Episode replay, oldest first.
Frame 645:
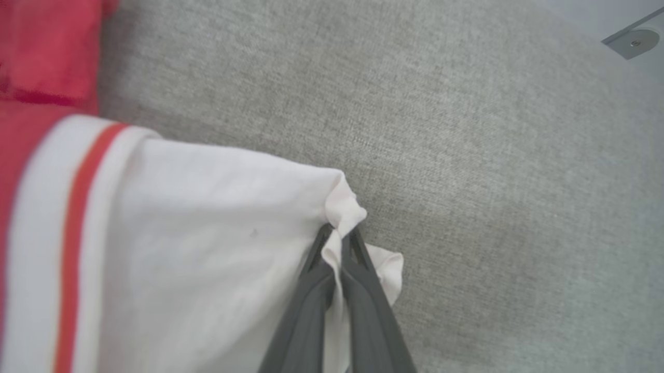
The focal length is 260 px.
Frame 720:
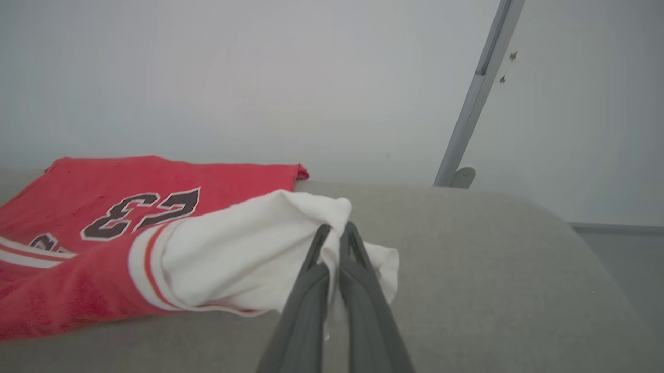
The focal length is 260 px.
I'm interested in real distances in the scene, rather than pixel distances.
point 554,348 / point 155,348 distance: 0.325 m
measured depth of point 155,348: 0.189 m
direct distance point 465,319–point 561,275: 0.142 m
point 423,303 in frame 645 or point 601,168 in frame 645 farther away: point 601,168 in frame 645
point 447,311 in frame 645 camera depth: 0.107 m
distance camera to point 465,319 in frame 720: 0.222 m
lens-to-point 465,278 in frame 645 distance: 0.111 m
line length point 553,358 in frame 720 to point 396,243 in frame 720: 0.160 m
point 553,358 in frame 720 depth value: 0.201 m
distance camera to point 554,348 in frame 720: 0.208 m
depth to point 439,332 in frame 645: 0.106 m
